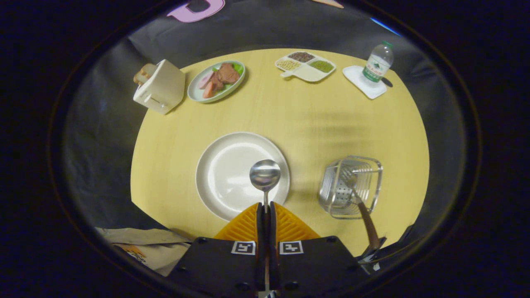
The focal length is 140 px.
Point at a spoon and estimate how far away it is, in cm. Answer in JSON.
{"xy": [266, 171], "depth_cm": 15.1}
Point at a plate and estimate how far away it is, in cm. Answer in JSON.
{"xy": [229, 193], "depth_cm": 27.9}
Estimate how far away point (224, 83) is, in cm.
34.8
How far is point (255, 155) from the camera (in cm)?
28.5
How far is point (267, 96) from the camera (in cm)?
32.8
